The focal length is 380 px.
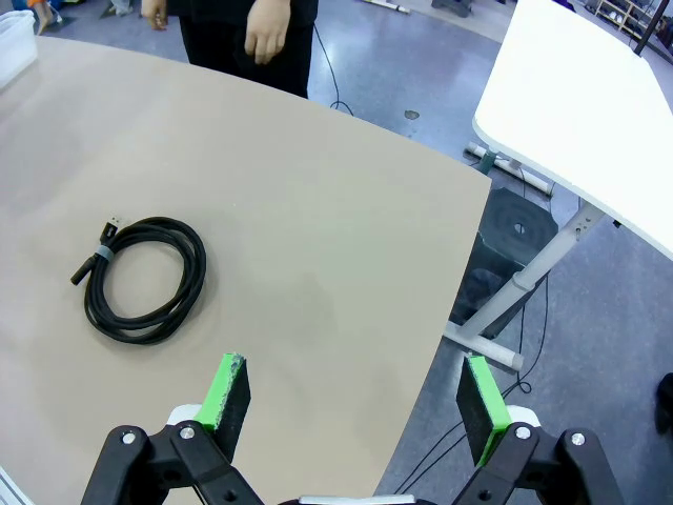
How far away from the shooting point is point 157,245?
14.60 inches

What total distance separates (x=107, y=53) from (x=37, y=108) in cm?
18.2

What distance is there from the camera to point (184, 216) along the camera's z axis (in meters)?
0.392

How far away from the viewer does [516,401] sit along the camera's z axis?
47.15 inches

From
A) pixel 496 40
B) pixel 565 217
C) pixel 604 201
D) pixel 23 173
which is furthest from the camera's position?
pixel 496 40

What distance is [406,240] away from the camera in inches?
16.04

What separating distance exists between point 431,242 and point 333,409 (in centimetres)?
20.8

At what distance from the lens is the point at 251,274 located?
0.367 metres

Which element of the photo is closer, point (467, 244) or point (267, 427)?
point (267, 427)

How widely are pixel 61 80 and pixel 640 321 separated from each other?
2.300 meters

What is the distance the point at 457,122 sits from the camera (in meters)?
1.928

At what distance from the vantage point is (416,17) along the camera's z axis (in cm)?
261.8

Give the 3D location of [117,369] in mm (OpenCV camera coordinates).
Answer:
(-206, 102, 302)

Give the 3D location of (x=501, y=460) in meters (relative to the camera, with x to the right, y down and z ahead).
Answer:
(0.041, 0.050, 0.079)

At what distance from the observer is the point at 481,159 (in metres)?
1.807

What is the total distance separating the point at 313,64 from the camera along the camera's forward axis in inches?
81.58

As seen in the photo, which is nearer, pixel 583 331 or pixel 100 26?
pixel 583 331

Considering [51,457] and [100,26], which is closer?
[51,457]

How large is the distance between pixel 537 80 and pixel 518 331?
0.983 metres

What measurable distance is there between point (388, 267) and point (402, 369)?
107 millimetres

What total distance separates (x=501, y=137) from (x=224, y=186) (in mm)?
416

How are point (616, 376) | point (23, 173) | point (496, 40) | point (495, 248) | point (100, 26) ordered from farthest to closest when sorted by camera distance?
point (496, 40) > point (100, 26) > point (616, 376) > point (495, 248) > point (23, 173)

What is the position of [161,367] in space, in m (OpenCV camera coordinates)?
(-0.160, 0.097, 0.310)
